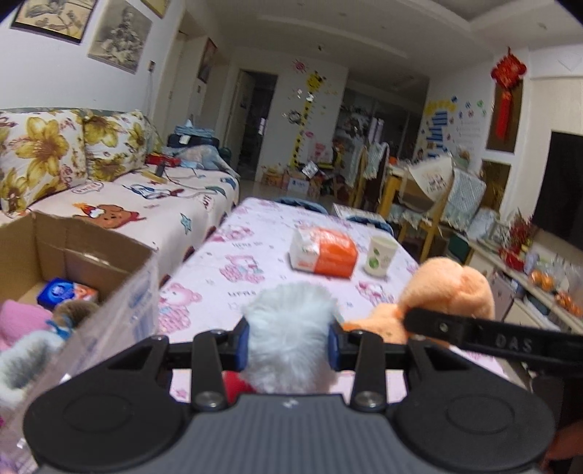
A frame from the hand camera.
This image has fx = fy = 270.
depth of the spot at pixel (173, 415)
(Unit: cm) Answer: 5 cm
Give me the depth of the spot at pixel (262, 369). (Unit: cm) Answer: 11 cm
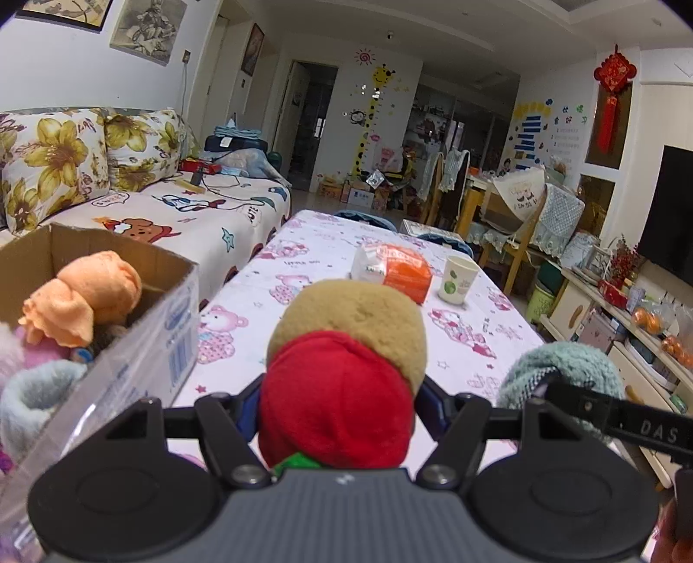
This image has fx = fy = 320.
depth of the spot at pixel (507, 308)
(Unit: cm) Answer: 63 cm
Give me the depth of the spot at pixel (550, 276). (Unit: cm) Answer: 166 cm
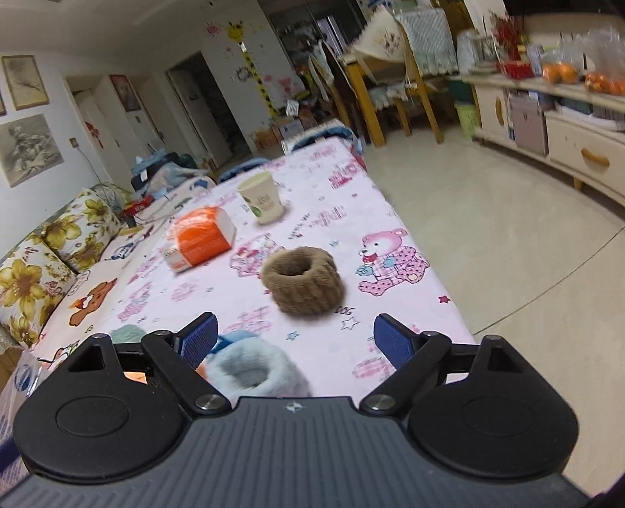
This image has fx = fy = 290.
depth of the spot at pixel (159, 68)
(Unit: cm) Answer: 300 cm
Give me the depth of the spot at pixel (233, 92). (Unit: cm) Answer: 333 cm
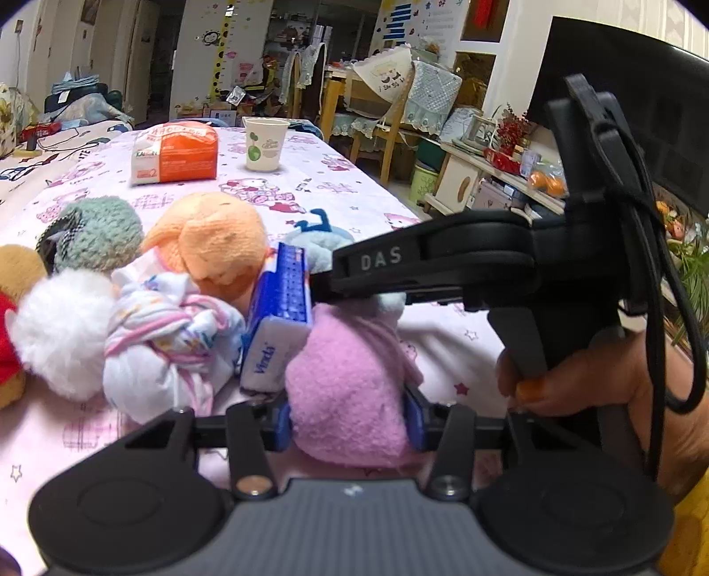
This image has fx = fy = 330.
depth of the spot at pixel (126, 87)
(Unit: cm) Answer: 228 cm
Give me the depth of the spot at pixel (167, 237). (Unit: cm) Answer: 15 cm
